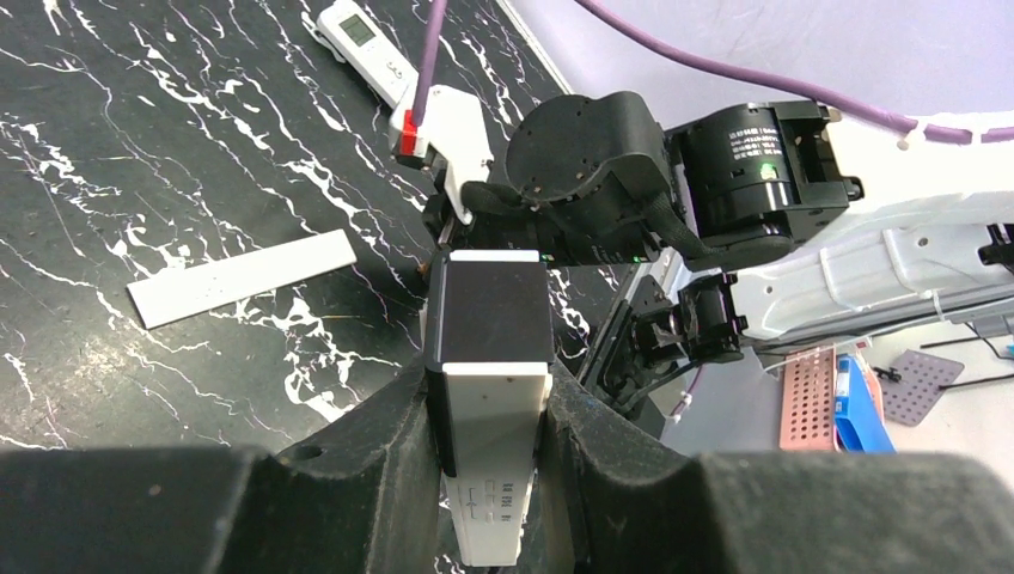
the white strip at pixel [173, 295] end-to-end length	149 millimetres
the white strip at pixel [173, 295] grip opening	28 millimetres
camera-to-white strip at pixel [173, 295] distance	317 millimetres
